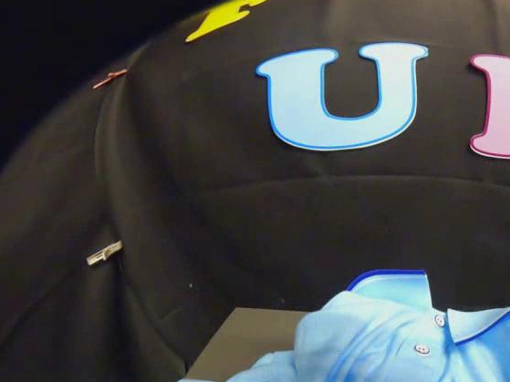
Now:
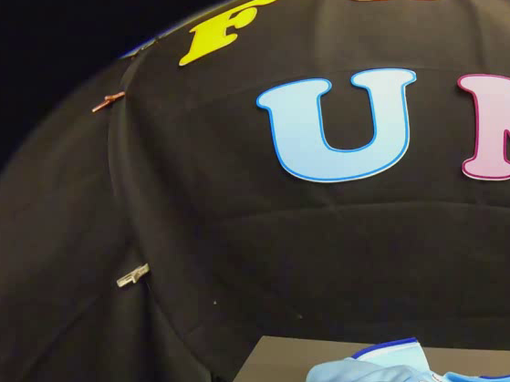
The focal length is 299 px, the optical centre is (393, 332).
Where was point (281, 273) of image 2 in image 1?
[263, 252]
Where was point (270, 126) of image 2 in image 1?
[267, 93]
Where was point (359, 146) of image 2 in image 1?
[361, 114]
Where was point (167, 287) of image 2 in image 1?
[139, 266]
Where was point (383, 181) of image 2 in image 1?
[384, 152]
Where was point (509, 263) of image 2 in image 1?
out of view
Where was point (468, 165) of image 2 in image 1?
[477, 140]
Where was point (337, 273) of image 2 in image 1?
[325, 251]
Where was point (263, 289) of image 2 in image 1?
[242, 269]
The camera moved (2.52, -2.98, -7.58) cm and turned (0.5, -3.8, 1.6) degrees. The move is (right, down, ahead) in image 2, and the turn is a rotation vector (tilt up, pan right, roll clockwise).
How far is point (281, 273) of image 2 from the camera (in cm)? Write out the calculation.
Match in image 1: (263, 252)
Lens distortion: too large to triangulate
Estimated depth ≈ 76.0 cm
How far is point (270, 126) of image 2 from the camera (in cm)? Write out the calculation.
Match in image 1: (267, 93)
Lens distortion: too large to triangulate
Estimated depth ≈ 46.1 cm
